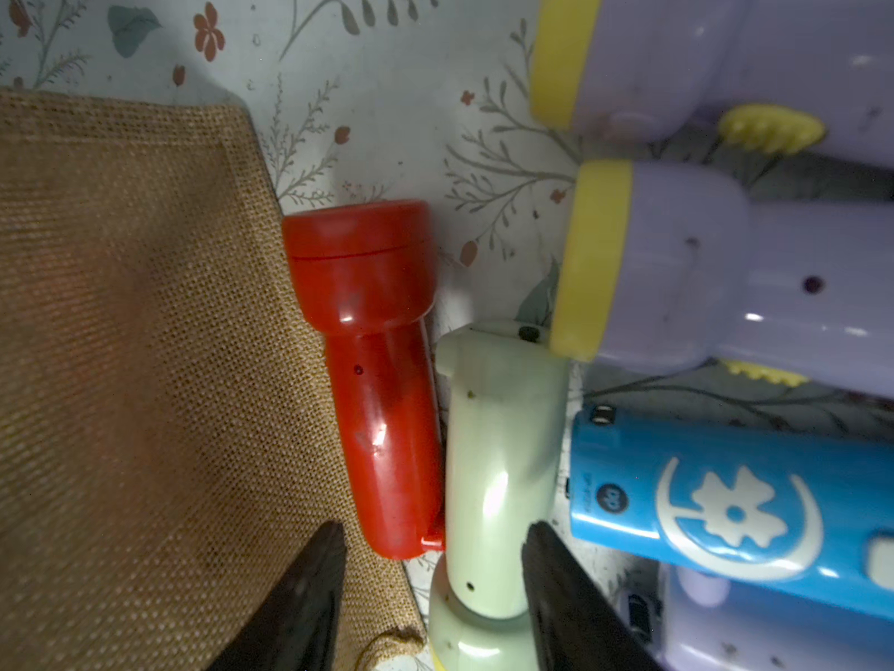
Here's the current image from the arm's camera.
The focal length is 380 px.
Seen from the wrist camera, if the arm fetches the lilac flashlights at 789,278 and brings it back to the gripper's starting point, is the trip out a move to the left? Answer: no
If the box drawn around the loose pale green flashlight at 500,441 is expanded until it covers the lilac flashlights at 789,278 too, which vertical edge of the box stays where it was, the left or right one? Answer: left
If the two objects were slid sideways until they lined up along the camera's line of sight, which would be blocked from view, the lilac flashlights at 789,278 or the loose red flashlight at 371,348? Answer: the loose red flashlight
